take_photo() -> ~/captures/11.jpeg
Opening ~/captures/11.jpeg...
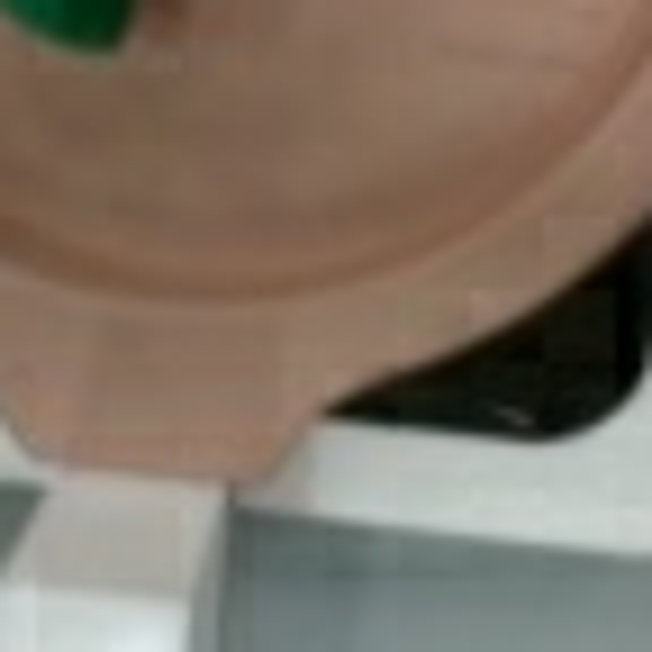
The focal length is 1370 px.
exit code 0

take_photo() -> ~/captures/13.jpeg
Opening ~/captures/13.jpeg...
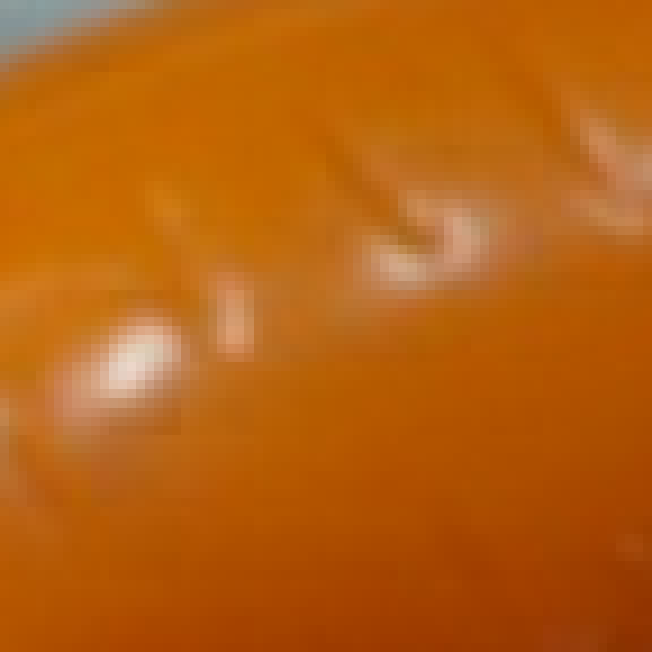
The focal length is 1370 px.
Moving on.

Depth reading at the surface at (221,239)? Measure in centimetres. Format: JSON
{"estimate_cm": 4.9}
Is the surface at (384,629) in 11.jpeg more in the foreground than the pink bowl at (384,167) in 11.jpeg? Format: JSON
{"estimate": false}
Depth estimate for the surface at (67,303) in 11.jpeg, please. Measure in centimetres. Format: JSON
{"estimate_cm": 15.3}
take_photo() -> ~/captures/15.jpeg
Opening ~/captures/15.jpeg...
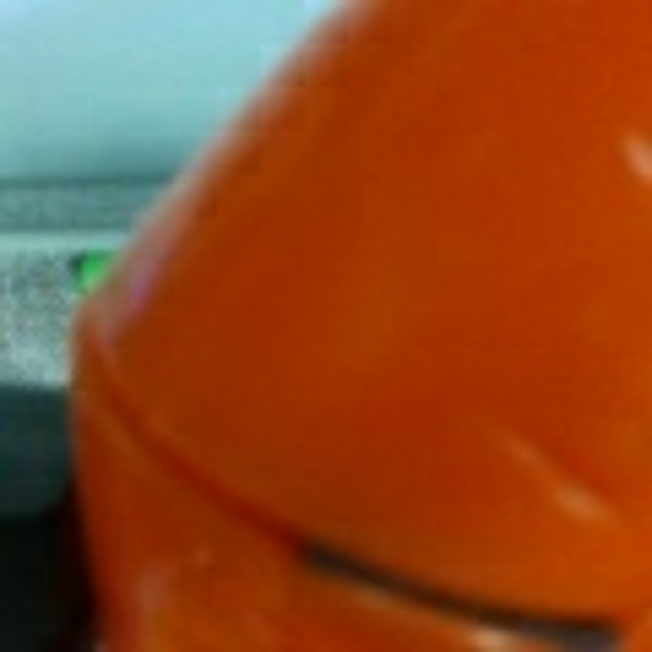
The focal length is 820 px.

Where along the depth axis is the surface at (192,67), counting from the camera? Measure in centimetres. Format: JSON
{"estimate_cm": 26.4}
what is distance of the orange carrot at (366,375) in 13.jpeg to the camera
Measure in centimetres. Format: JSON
{"estimate_cm": 4.8}
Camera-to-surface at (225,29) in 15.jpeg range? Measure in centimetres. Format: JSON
{"estimate_cm": 26.1}
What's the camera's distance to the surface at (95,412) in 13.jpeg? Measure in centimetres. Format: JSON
{"estimate_cm": 4.8}
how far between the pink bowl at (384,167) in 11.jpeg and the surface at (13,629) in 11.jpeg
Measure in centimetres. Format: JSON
{"estimate_cm": 6.3}
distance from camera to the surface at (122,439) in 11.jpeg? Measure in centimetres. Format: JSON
{"estimate_cm": 15.6}
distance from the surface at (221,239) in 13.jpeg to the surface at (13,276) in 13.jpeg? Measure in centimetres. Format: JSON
{"estimate_cm": 0.7}
